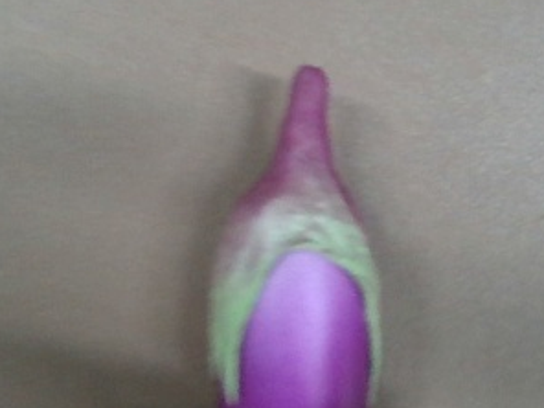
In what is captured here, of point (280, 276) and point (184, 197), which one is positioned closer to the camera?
point (280, 276)

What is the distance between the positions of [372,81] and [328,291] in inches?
2.24

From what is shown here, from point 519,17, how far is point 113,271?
11.8cm

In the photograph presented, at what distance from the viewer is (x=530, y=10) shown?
6.88 inches

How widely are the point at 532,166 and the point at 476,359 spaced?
52 millimetres

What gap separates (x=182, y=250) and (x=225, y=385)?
39 mm

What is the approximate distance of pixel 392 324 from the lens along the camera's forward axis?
181mm

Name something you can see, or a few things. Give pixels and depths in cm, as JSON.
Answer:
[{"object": "slim purple eggplant", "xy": [294, 397], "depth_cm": 14.7}]

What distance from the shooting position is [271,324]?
14.5 centimetres

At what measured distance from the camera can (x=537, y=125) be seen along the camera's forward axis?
0.178 m

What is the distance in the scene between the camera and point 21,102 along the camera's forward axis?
0.566 feet

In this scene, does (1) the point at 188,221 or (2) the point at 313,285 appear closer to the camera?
(2) the point at 313,285

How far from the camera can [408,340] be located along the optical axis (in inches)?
7.16

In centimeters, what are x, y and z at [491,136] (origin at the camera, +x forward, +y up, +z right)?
(17.8, 1.7, 5.5)

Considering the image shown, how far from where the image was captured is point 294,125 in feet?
0.508

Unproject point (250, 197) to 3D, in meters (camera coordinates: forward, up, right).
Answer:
(0.154, 0.001, -0.005)

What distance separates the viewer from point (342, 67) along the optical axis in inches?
6.88
